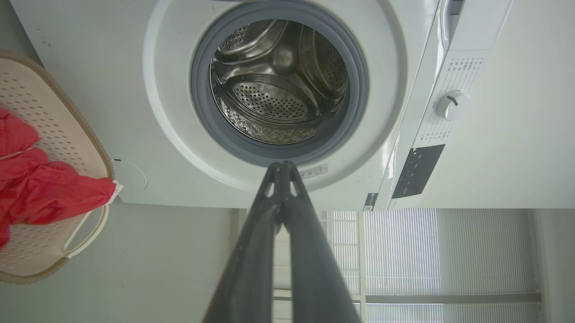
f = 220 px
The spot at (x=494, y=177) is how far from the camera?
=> Around 568 mm
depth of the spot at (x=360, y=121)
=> Around 460 mm
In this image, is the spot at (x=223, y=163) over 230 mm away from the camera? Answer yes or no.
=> Yes
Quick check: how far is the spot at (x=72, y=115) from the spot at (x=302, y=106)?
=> Around 665 mm
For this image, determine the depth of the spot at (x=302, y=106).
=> Around 855 mm
